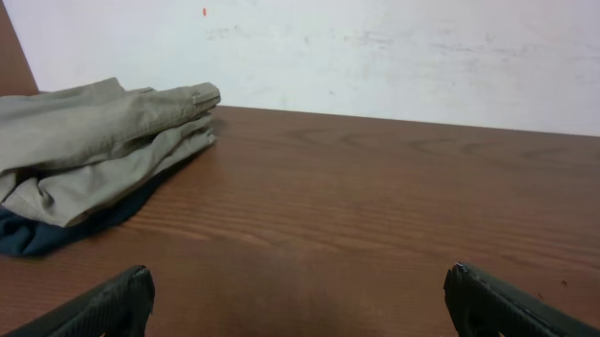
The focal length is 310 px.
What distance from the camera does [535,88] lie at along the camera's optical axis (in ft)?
1.84

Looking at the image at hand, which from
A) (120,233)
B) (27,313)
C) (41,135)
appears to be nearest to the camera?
(27,313)

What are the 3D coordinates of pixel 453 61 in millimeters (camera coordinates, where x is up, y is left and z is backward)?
(187, -268, -544)

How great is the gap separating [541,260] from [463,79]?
0.35 metres

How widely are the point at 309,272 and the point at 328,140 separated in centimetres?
26.9

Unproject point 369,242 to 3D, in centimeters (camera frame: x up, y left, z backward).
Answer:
(-7.8, -7.4, -32.9)

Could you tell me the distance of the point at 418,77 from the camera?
56.1cm

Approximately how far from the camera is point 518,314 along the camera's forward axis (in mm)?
65

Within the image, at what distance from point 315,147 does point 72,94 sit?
369mm

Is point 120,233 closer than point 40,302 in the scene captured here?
No

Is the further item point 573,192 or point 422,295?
point 573,192

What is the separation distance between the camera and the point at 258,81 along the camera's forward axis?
583 millimetres

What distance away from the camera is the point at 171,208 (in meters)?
0.35

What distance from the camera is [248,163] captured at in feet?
1.46

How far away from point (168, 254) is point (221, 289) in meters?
0.07

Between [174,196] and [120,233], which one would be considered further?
[174,196]

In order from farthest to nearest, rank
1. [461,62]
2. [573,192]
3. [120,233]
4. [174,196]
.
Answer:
[461,62] → [573,192] → [174,196] → [120,233]

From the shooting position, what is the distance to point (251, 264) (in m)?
0.30

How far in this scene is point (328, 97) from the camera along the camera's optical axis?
0.59m

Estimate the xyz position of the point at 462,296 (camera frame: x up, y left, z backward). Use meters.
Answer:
(-0.036, -0.046, -0.087)

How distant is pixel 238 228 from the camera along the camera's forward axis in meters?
0.33

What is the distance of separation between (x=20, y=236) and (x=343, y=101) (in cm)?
49.6

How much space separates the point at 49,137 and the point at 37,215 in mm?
69
